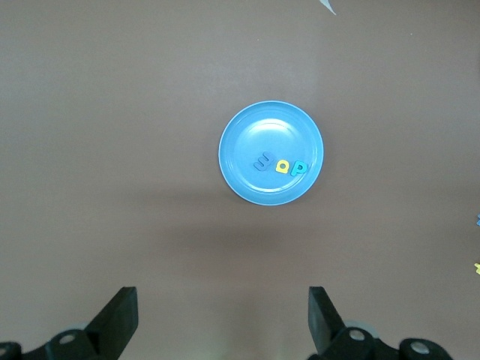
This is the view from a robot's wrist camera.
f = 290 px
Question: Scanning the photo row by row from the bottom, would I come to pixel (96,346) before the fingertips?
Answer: yes

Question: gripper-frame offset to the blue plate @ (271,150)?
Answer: 6.5 centimetres right, 9.0 centimetres up, 40.9 centimetres forward

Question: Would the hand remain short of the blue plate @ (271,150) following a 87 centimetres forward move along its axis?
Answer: no

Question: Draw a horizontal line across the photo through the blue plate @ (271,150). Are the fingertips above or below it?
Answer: below

